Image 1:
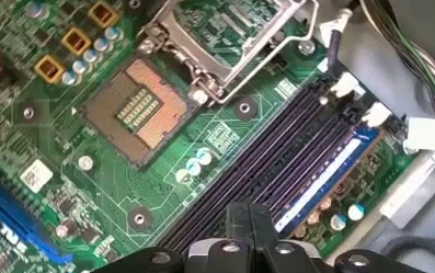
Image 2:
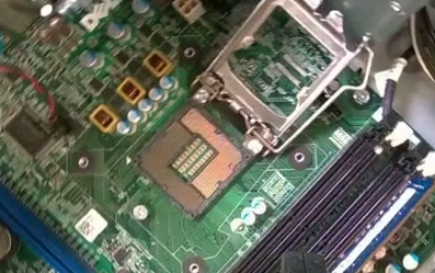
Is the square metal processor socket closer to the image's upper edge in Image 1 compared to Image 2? yes
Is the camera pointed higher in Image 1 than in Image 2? no
